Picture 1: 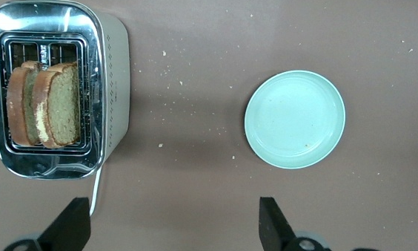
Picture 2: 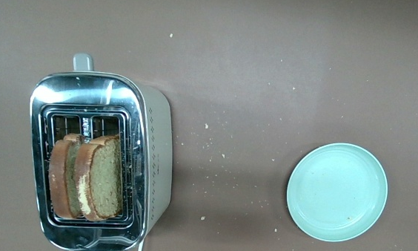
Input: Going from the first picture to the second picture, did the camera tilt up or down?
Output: up
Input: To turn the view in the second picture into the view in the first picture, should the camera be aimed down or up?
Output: down
